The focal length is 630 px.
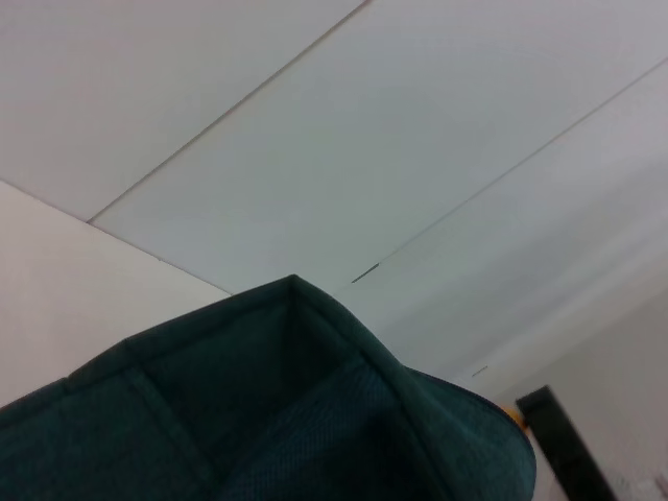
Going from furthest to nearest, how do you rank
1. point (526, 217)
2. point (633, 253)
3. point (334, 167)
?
point (633, 253)
point (526, 217)
point (334, 167)

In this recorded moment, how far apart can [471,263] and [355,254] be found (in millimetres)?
263

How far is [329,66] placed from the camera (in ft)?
1.740

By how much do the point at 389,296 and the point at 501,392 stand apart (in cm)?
99.2

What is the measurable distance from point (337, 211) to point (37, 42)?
0.366 metres

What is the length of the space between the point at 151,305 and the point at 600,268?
1.019m

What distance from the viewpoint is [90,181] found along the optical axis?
513 millimetres

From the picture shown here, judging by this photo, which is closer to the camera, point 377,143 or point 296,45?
point 296,45

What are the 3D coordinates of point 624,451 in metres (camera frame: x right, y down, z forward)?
(0.775, 0.517, 1.677)

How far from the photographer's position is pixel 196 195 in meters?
0.582

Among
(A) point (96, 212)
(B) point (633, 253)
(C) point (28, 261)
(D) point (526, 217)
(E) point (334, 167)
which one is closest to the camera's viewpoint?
(C) point (28, 261)

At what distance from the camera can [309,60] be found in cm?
51.6

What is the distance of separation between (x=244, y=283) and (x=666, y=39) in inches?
21.99

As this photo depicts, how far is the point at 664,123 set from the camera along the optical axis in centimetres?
89.8

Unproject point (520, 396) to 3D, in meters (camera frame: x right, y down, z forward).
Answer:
(0.535, 0.396, 1.778)

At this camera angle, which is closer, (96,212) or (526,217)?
(96,212)

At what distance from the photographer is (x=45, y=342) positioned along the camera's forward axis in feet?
1.320

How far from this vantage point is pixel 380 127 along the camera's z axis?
2.042 ft

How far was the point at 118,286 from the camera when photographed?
529 millimetres

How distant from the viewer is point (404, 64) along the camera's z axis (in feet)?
1.863

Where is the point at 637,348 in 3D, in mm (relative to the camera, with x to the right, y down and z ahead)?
(831, 253, 1724)

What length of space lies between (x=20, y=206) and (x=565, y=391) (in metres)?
1.608

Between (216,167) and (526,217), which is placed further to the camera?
(526,217)
